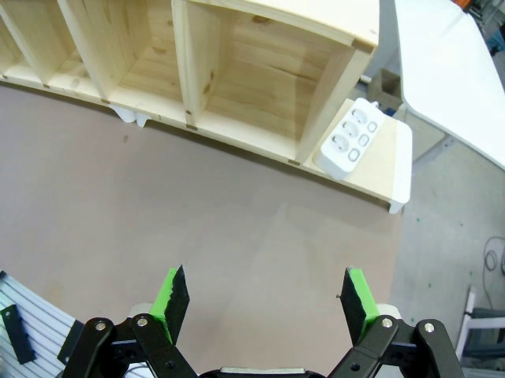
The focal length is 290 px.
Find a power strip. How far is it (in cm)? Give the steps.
Location: (351, 142)
Endpoints: (335, 127), (366, 151)
Size in the image = √((366 − 335)² + (151 − 127)²) = 39 px
Actual size ≈ 7.1 cm
Depth = focal length × actual size / size in the image = 290 × 7.1 / 39 = 52.8 cm
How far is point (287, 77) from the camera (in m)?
0.534
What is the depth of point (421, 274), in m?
1.452
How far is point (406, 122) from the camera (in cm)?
182.2
